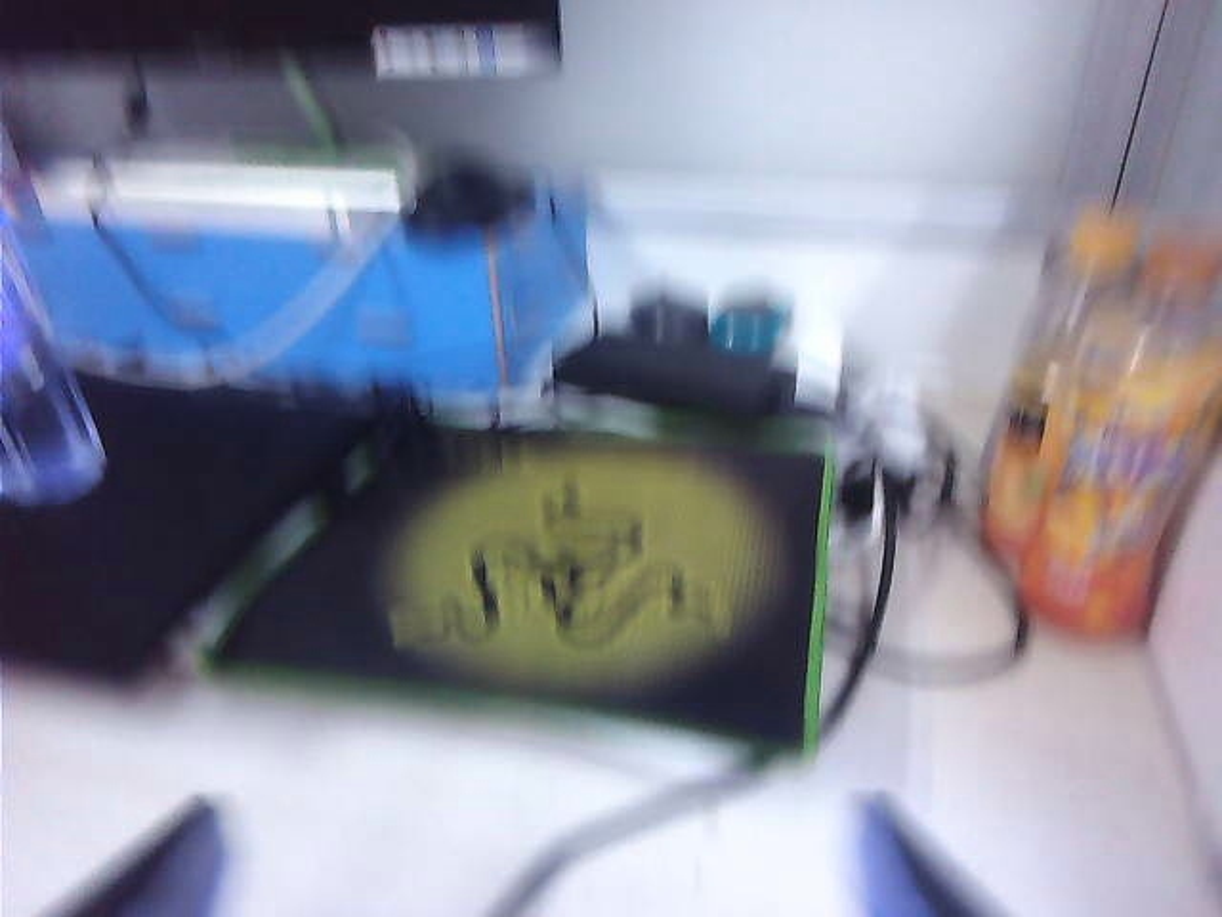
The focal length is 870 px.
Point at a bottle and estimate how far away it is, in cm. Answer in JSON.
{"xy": [1089, 276], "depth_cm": 45.4}
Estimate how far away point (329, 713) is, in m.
0.458
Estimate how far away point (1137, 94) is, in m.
0.602
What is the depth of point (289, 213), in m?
0.599
